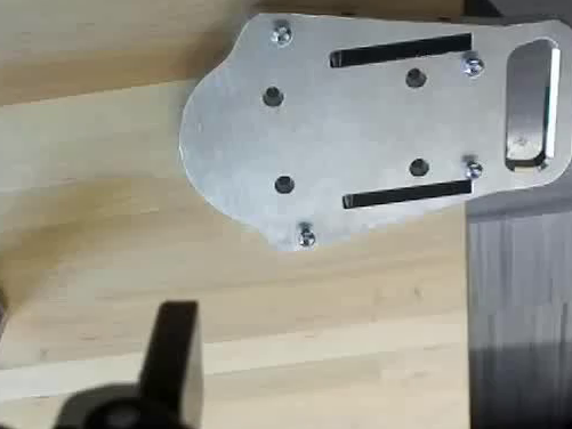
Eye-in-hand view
Euclidean the silver metal plate @ (373, 129)–the spot at (524, 22):
123 millimetres.
measured depth of the silver metal plate @ (373, 129):
598 millimetres.
distance from camera to the spot at (107, 16):
566 millimetres.
